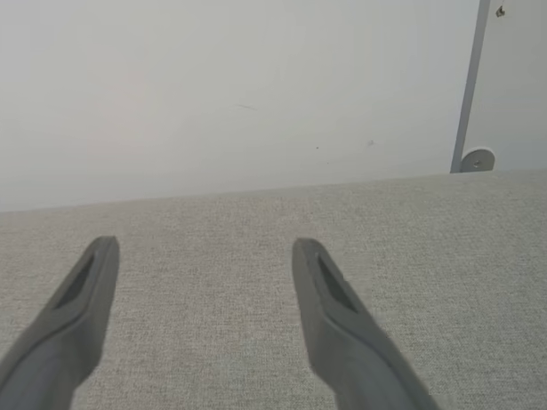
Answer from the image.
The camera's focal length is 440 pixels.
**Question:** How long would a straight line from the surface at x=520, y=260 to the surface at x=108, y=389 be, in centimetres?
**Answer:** 26.2 centimetres

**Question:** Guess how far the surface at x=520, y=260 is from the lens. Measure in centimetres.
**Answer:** 30.5 centimetres

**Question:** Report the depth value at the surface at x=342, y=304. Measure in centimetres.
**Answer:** 9.2 centimetres

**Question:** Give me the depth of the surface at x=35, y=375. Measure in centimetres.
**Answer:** 6.7 centimetres

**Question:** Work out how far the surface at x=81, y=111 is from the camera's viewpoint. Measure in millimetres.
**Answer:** 490 millimetres

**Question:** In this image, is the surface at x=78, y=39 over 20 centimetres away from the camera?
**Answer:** yes

